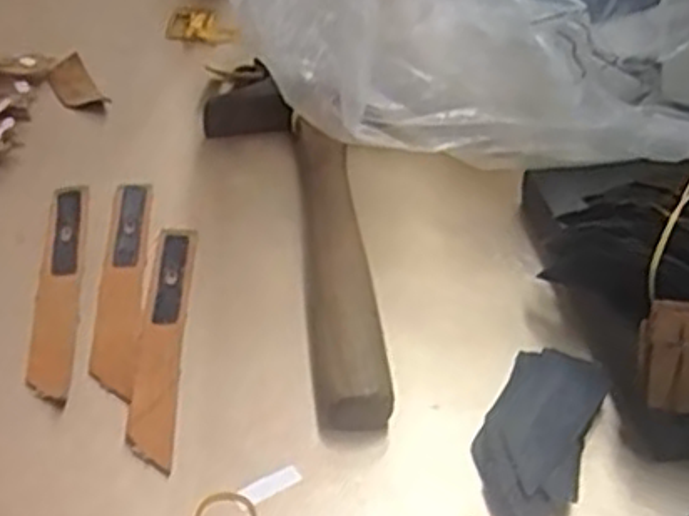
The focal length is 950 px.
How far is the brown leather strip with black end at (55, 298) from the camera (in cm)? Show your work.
Opposite edges: (73, 187), (44, 401)
Physical span ≈ 8.7 cm
Span in pixels = sqrt((73 - 44)^2 + (401 - 187)^2) = 216 px
Depth = focal length * physical span / span in pixels = 950 * 8.7 / 216 = 38.3 cm
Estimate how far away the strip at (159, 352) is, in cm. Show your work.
Opposite edges: (170, 230), (146, 464)
Physical span ≈ 9.1 cm
Span in pixels = sqrt((170 - 146)^2 + (464 - 230)^2) = 235 px
Depth = focal length * physical span / span in pixels = 950 * 9.1 / 235 = 36.8 cm
